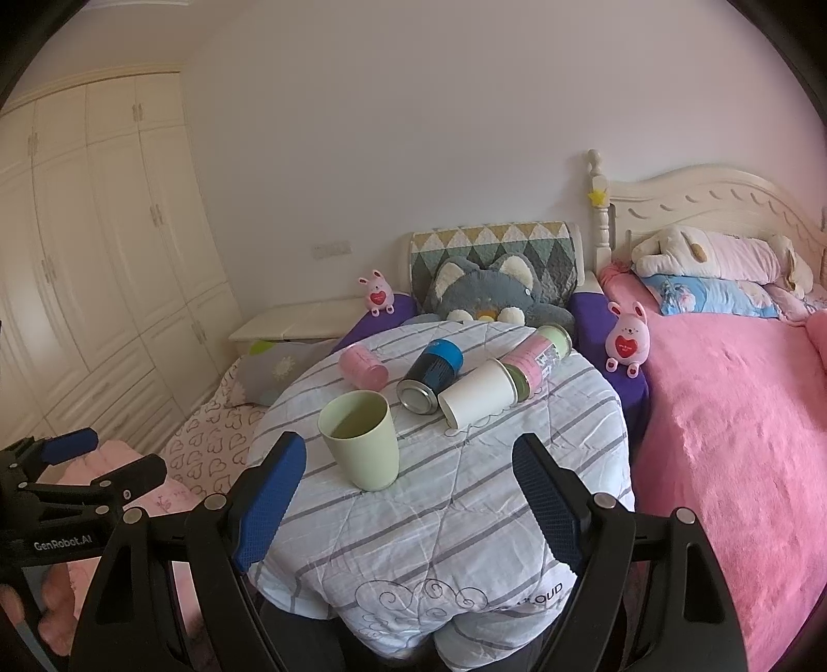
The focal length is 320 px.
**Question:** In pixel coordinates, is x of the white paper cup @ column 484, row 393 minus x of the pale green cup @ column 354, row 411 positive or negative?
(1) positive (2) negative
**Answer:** (1) positive

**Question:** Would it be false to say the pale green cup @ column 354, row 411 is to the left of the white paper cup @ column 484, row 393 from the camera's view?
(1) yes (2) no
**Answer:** (2) no

